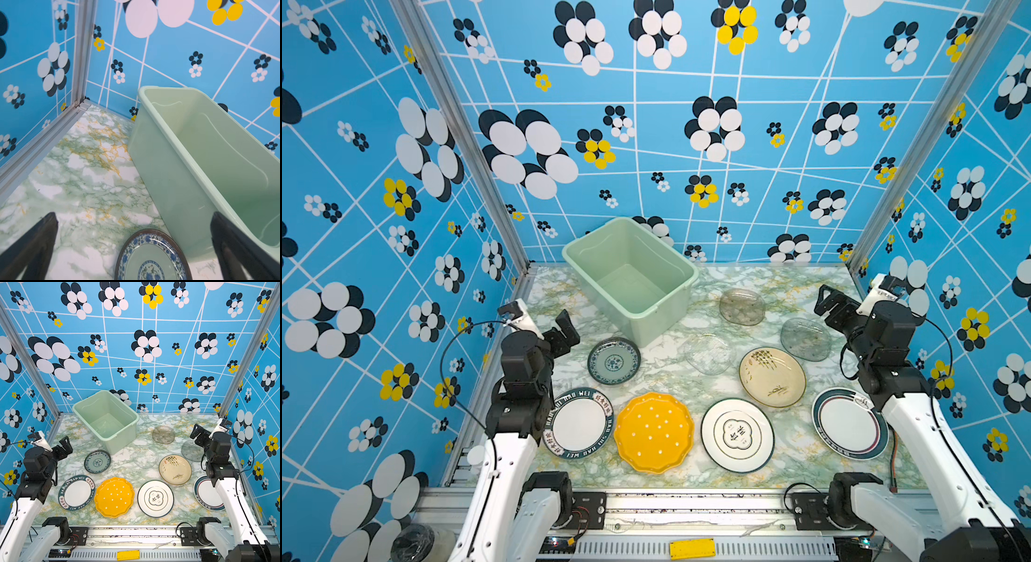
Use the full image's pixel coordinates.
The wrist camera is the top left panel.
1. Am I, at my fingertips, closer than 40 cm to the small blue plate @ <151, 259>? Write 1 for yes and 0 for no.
1
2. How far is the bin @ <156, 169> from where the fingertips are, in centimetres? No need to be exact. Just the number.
27
